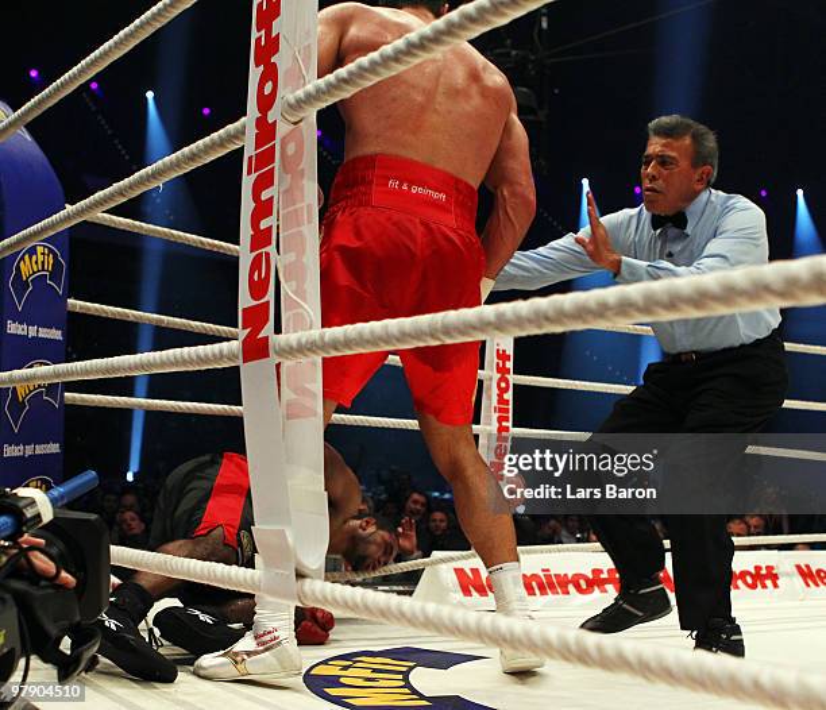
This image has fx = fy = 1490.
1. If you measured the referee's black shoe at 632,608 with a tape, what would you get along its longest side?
0.31m
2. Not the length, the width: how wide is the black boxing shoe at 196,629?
0.13m
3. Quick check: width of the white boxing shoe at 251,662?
0.13m
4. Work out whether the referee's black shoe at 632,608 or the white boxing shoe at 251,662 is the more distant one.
the referee's black shoe
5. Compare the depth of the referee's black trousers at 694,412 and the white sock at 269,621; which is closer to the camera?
the white sock
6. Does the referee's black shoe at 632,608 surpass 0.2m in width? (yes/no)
no
